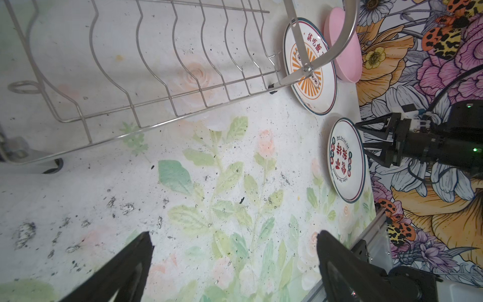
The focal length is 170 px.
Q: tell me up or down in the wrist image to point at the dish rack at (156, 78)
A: Up
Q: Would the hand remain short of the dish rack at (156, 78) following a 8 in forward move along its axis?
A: No
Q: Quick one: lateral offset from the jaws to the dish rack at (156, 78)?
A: 3.5 in left
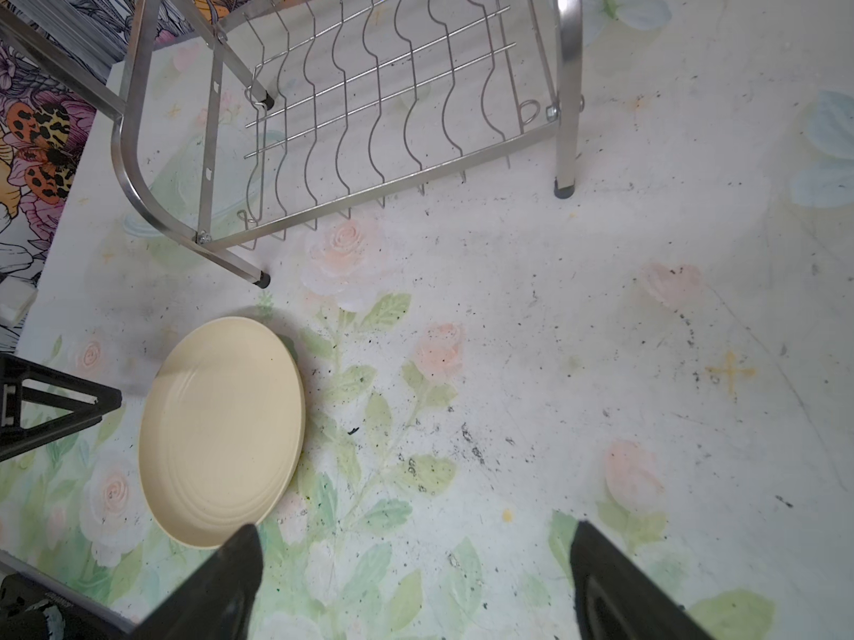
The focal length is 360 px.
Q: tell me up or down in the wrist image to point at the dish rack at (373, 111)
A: Up
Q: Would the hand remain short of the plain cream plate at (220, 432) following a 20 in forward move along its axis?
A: No
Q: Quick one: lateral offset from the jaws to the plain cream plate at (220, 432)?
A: 7.7 in left
